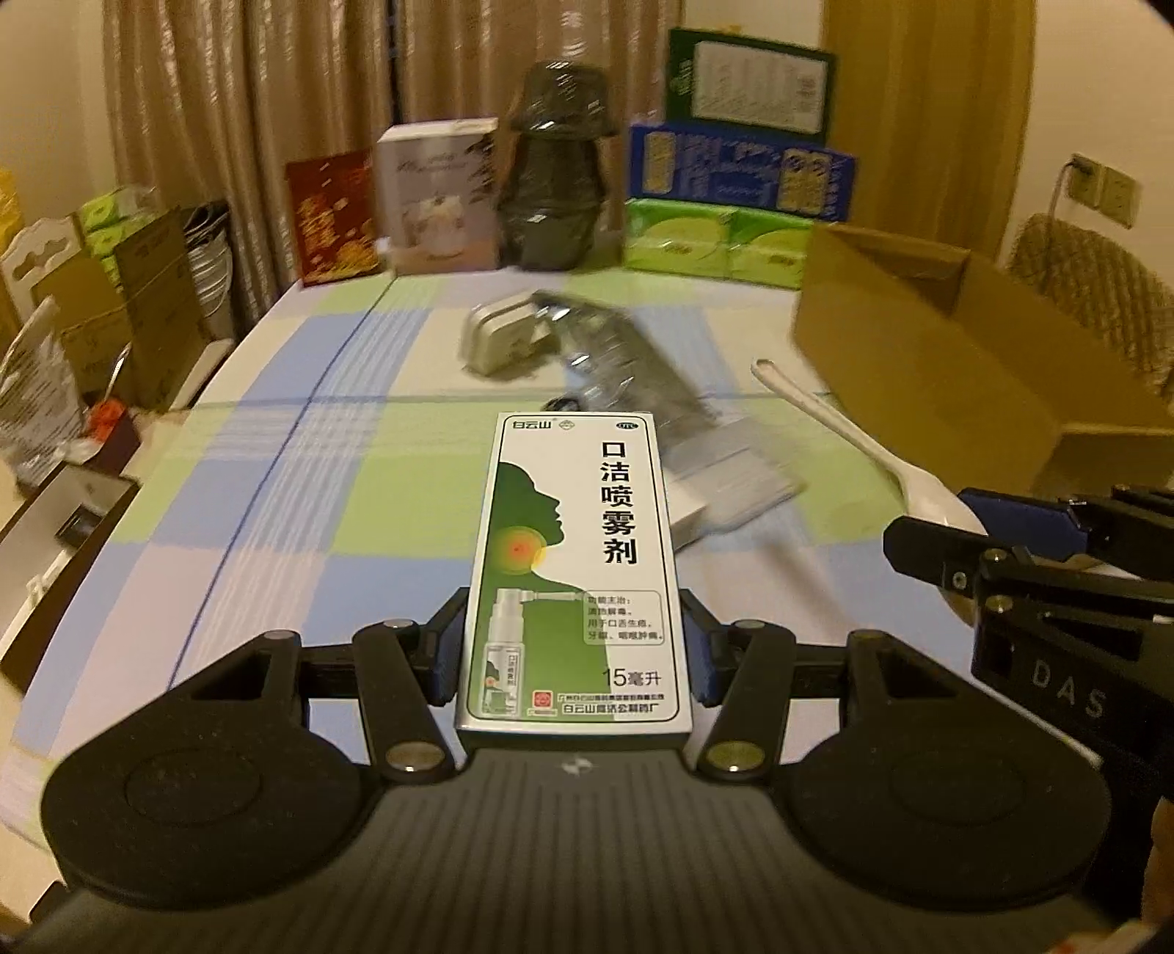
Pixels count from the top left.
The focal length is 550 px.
Input: In this picture, how far from the camera is the silvery foil packet at <631, 368> in inches?
Output: 14.2
Input: In this picture, how far from the camera is the green-and-white spray medicine box at <577, 564> in inches?
Output: 5.5
Input: In this picture, how far from the camera is the small white case at <502, 338> in inches?
Output: 16.3
Input: Estimate the green-and-white spray medicine box at <577, 564>'s real width, not how big it looks in the image. Use inches.
Output: 2.0
